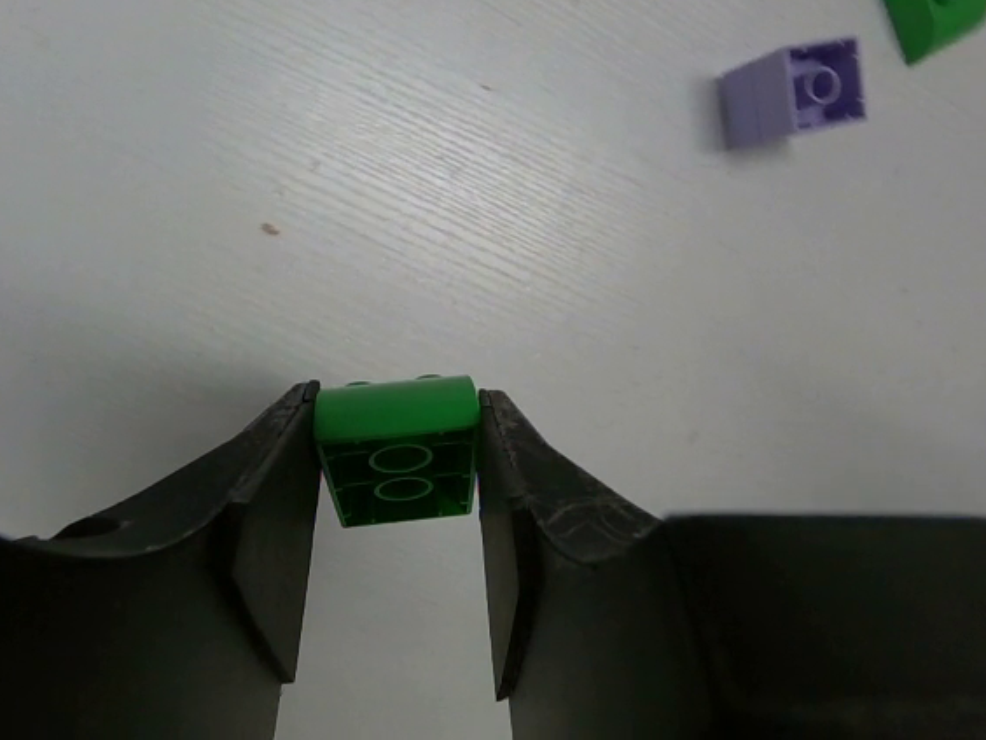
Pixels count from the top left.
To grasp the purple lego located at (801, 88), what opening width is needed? about 32 millimetres
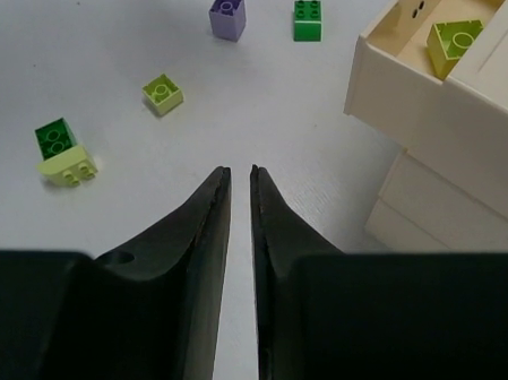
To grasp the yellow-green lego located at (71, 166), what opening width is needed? about 45 millimetres
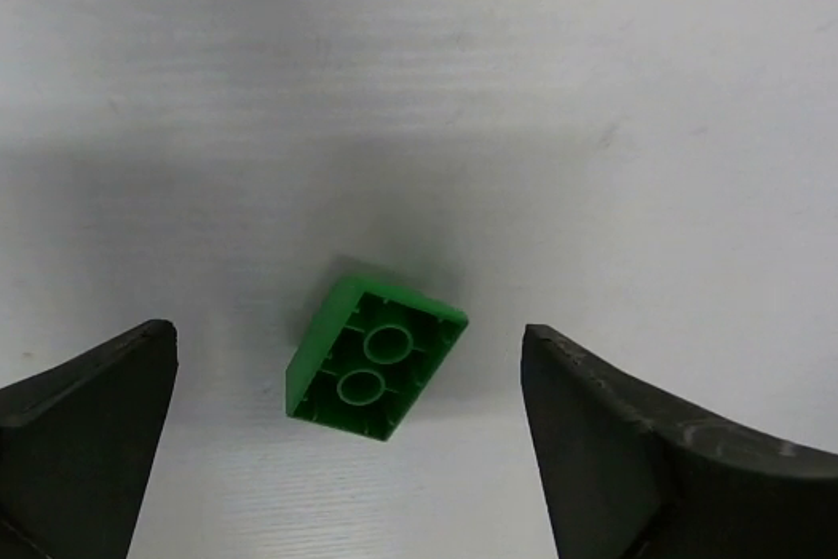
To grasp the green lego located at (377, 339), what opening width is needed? about 36 millimetres
